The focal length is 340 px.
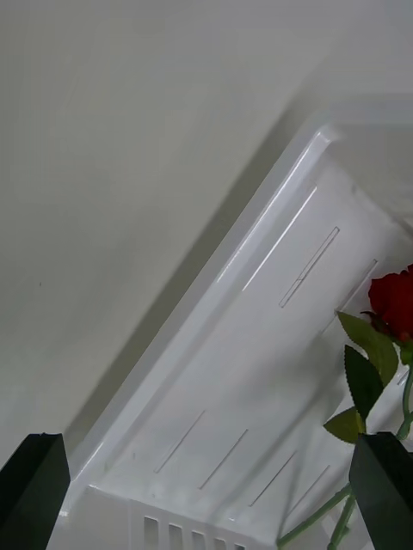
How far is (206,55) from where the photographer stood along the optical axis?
0.211 m

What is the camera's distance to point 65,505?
0.793 feet

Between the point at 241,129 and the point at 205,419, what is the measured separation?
22.8cm

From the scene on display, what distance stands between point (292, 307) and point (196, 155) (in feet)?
0.444

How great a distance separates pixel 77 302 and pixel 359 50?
26.3 cm

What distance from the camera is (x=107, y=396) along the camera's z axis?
0.268 metres

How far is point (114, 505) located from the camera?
27.4 centimetres

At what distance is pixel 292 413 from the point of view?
30.0 cm

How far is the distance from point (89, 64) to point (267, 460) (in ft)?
1.118

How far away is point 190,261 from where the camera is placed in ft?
0.818

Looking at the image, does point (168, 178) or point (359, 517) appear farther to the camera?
point (359, 517)

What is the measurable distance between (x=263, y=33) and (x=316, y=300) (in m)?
0.191

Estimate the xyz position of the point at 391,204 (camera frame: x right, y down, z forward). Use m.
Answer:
(0.138, -0.052, 0.246)

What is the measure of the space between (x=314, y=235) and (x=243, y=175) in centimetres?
6.9

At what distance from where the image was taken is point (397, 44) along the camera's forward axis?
23.4 centimetres

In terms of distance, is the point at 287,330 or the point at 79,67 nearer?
the point at 79,67

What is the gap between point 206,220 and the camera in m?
0.243

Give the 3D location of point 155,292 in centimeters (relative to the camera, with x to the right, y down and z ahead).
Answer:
(-3.5, 1.2, 25.1)

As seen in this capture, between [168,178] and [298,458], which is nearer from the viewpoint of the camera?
[168,178]

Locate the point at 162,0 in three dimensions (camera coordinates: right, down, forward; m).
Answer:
(-0.024, -0.163, 0.198)

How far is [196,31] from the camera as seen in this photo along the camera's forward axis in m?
0.206
